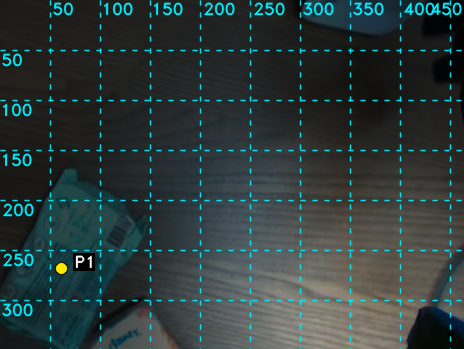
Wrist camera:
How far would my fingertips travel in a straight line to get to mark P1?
0.254 m

